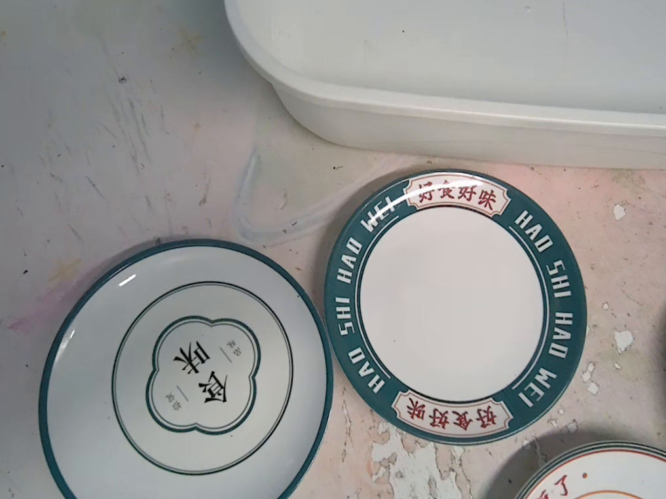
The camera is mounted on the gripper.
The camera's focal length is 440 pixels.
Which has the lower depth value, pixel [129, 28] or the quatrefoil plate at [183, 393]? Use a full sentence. In this photo, of pixel [129, 28] and the quatrefoil plate at [183, 393], the one closer to the camera is the quatrefoil plate at [183, 393].
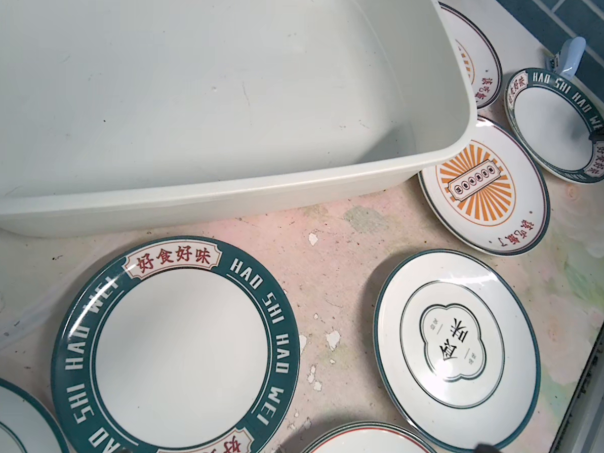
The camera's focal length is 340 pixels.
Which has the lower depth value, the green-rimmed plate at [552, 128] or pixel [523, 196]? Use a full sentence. In this photo, of the green-rimmed plate at [552, 128] and pixel [523, 196], the one closer to the camera is pixel [523, 196].
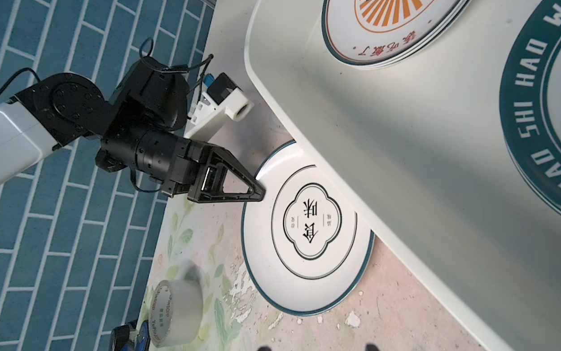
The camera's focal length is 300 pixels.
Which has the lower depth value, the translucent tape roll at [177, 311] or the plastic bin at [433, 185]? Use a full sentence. In this photo, of the translucent tape roll at [177, 311] and the plastic bin at [433, 185], the one closer to the camera is the plastic bin.
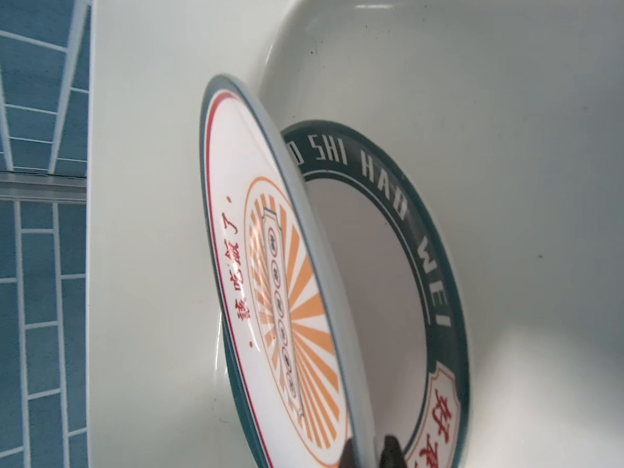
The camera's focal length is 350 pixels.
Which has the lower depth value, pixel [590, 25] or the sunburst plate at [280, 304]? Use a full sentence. In this photo, of pixel [590, 25] and the sunburst plate at [280, 304], the one closer to the camera is pixel [590, 25].
